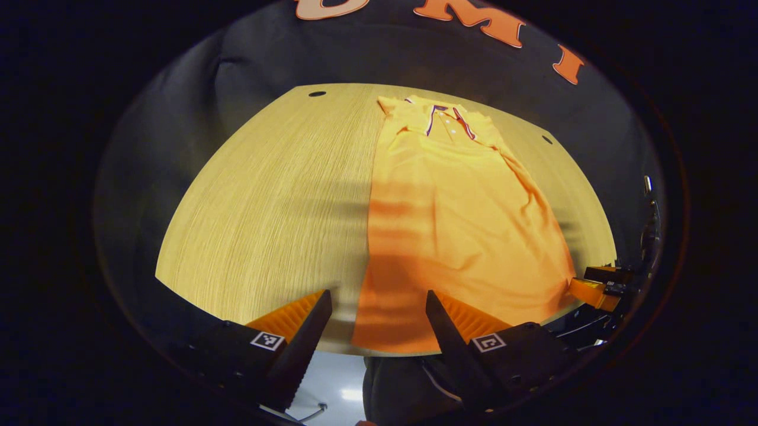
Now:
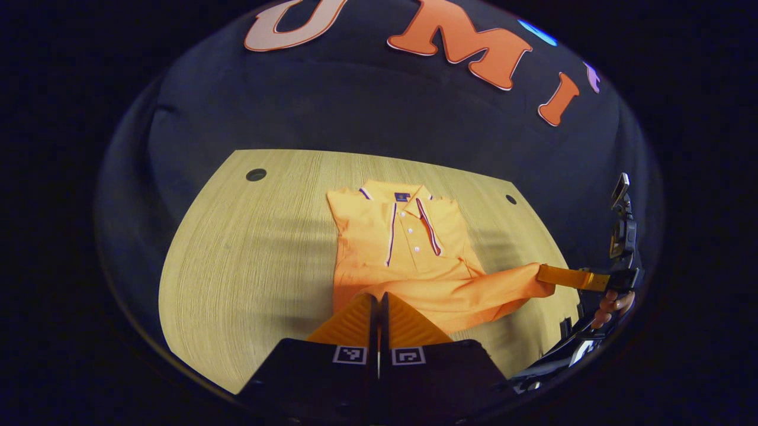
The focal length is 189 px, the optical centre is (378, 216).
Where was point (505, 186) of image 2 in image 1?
[541, 130]
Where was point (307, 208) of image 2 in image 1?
[360, 106]
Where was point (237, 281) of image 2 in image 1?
[290, 139]
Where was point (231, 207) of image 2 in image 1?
[293, 109]
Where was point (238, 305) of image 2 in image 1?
[285, 151]
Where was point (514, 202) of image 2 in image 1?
[550, 142]
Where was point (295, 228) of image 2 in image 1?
[349, 113]
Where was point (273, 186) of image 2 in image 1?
[331, 98]
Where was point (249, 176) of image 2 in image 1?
[310, 94]
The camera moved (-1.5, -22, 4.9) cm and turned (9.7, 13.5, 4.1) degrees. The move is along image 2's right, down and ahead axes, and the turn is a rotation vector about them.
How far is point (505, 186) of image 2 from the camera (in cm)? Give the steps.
In image 1: (541, 130)
Lens distortion: too large to triangulate
Estimated depth ≈ 68.4 cm
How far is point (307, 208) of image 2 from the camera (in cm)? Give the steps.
In image 1: (360, 106)
Lens distortion: too large to triangulate
Estimated depth ≈ 37.7 cm
